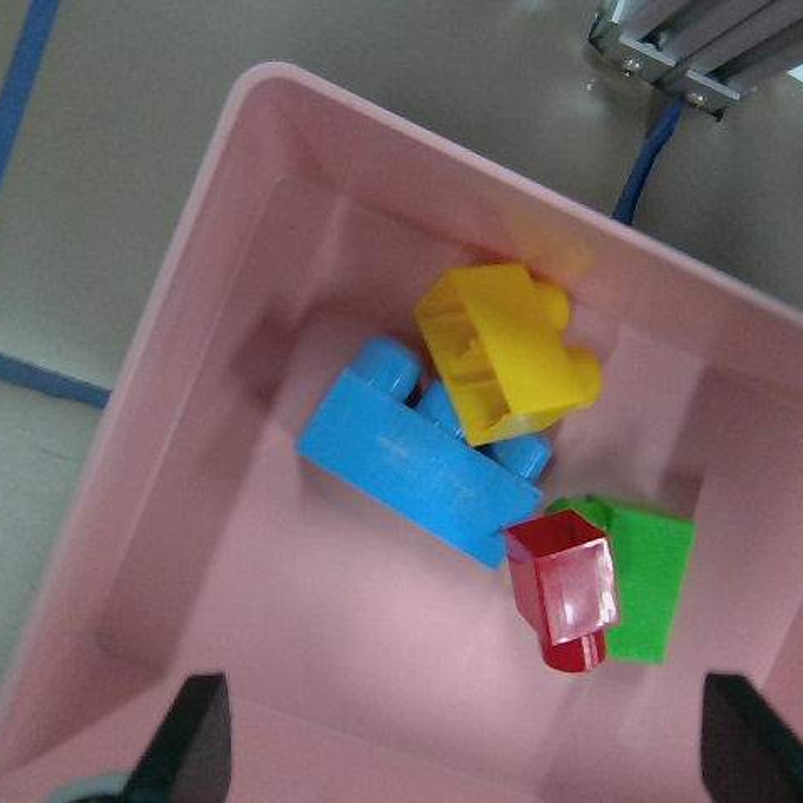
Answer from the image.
- wrist image vertical delta from the gripper's centerline to the yellow block seen at (491, 322): Up: 73 millimetres.
- the yellow block seen at (491, 322) lateral position vs fingertips: Right: 16 millimetres.
- gripper-frame vertical shift to the blue block seen at (404, 455): Up: 21 millimetres.
- the blue block seen at (404, 455) lateral displacement from the gripper axis: Left: 16 millimetres.
